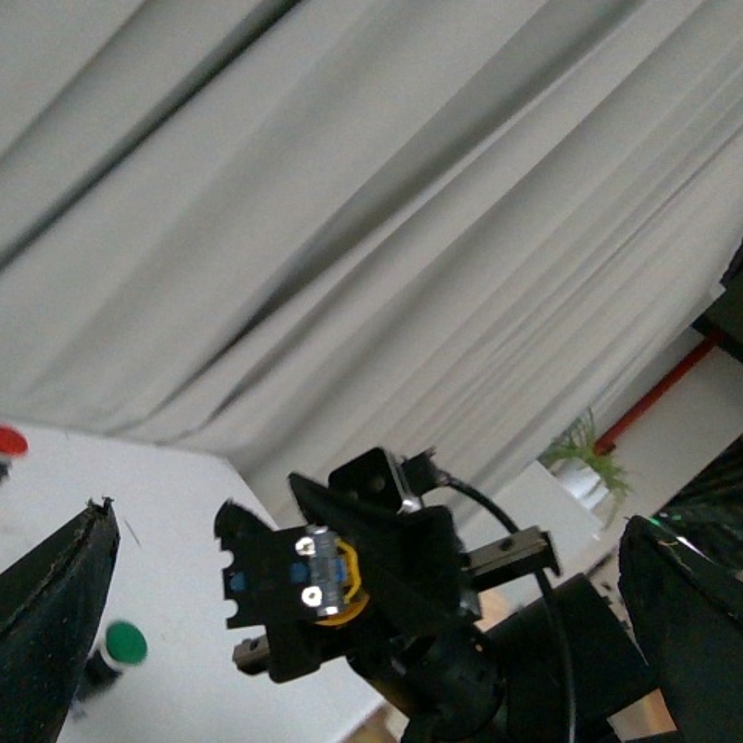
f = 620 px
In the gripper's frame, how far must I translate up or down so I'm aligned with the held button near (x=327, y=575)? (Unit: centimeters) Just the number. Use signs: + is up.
-10.3
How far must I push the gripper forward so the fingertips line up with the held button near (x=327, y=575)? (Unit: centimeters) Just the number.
8.1
